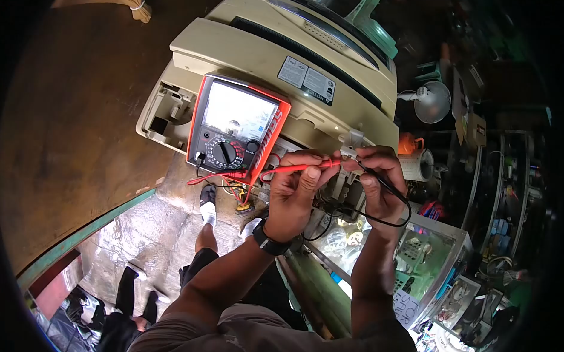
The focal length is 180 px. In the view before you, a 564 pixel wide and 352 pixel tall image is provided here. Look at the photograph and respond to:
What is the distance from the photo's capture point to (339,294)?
2.191 ft

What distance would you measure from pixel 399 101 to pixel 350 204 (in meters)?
1.597

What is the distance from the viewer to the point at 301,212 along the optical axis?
0.797 feet

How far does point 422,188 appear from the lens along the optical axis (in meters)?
1.453

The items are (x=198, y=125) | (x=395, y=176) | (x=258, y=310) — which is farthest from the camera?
(x=258, y=310)

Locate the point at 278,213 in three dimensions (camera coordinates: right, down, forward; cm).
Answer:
(-0.5, 5.2, 25.1)

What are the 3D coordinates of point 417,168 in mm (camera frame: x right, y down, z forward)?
(1114, -59, 1207)

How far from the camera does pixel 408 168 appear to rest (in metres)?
1.333

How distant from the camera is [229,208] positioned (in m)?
1.198

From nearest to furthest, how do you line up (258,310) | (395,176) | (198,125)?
(395,176) → (198,125) → (258,310)

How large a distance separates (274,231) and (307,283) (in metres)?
0.625

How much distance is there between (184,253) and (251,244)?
1290 mm

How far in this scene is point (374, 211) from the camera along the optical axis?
229 mm

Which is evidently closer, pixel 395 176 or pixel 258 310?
pixel 395 176

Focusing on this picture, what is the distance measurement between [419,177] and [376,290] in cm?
135.1

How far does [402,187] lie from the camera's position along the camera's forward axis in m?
0.207

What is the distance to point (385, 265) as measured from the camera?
29.1 cm

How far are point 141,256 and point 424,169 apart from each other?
8.959 ft

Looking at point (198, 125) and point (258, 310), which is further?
point (258, 310)

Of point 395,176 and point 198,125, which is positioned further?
point 198,125

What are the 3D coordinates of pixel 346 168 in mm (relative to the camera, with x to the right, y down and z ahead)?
(94, -11, 255)

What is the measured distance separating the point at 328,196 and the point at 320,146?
11.3cm

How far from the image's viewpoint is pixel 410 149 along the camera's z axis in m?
1.241
